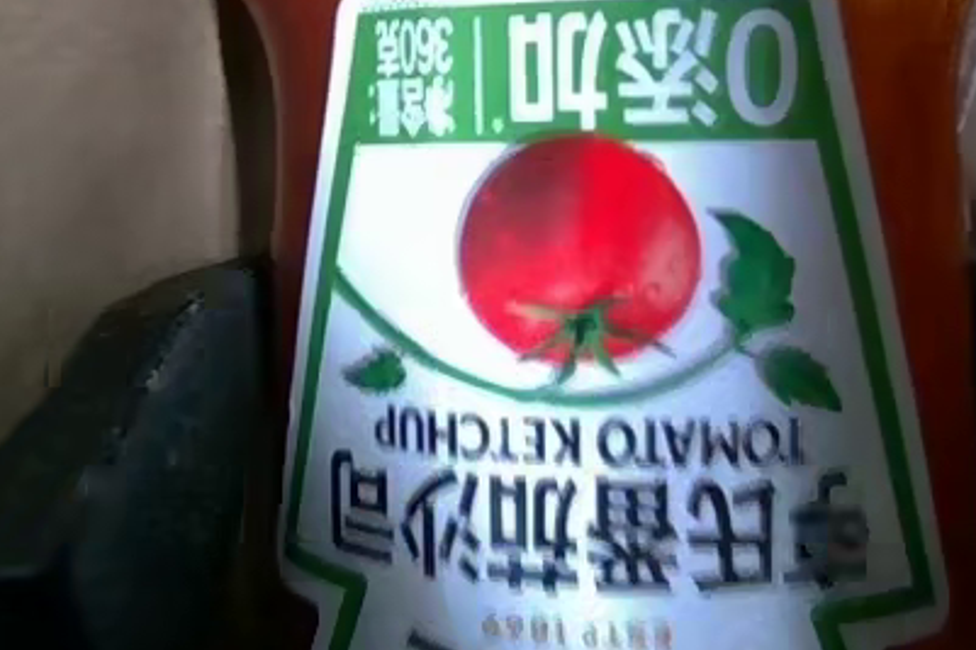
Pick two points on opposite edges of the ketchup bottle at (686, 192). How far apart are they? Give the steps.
True span ≈ 5.5 cm
Edge pixels: (281, 192), (960, 192)
Span in the image = 960 - 281 = 679 px
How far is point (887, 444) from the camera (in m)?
0.072
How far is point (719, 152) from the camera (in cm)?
6.9
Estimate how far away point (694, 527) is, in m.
0.069
